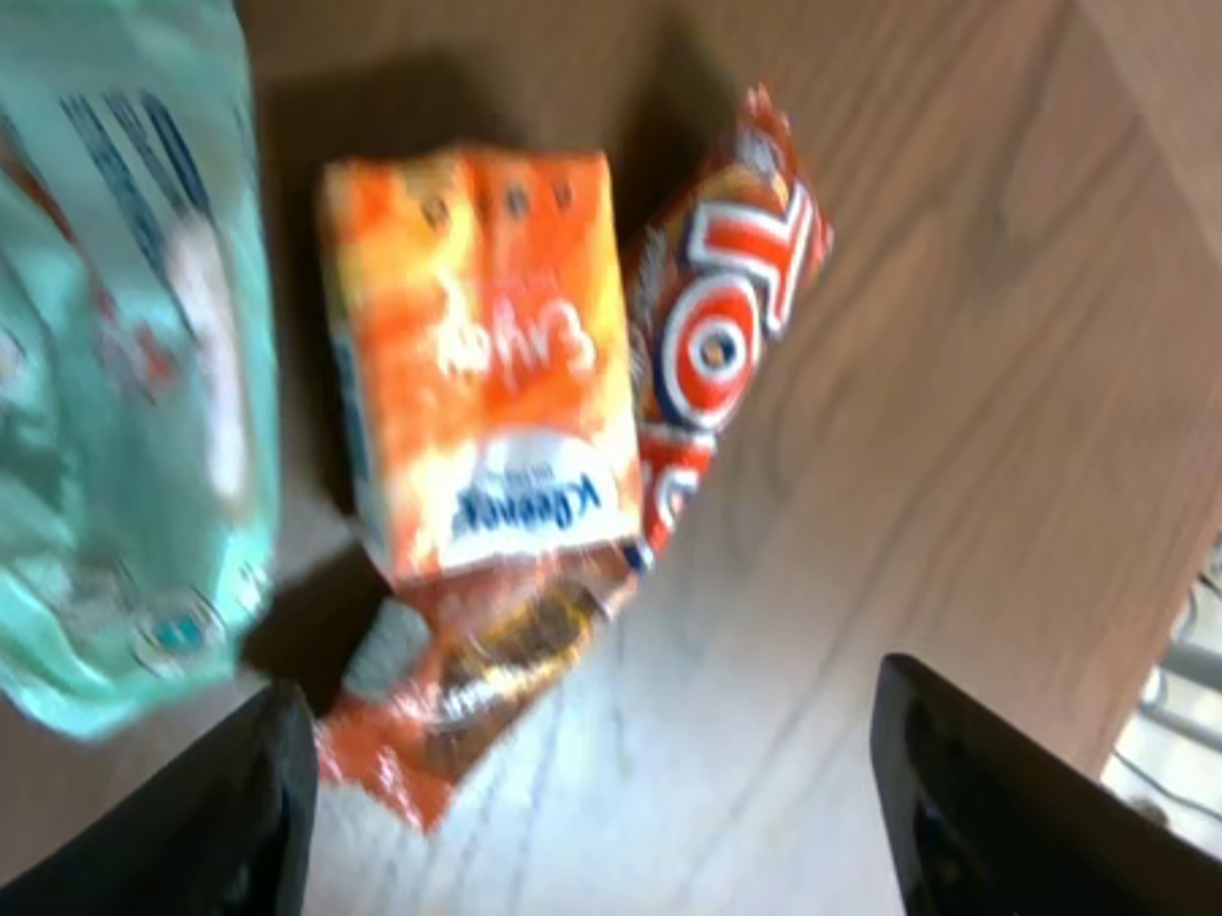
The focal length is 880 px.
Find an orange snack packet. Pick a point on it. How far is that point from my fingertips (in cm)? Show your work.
Where the fingertips would meet: pixel (570, 747), depth: about 9.5 cm
Orange snack packet: pixel (475, 277), depth: about 15.4 cm
Ahead = object depth - fingertip depth = 15.4 - 9.5 = 5.9 cm
Right of the fingertips: about -1.7 cm
Down from the fingertips: about -6.0 cm
Total distance = sqrt(ahead^2 + right^2 + down^2) = sqrt(5.9^2 + (-1.7)^2 + (-6.0)^2) = 8.6 cm
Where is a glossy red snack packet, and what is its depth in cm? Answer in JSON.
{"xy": [480, 632], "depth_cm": 17.9}
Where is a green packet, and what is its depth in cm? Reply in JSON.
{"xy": [28, 90], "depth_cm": 10.7}
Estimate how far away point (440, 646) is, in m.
0.176
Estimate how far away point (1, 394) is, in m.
0.122
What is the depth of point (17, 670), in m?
0.120
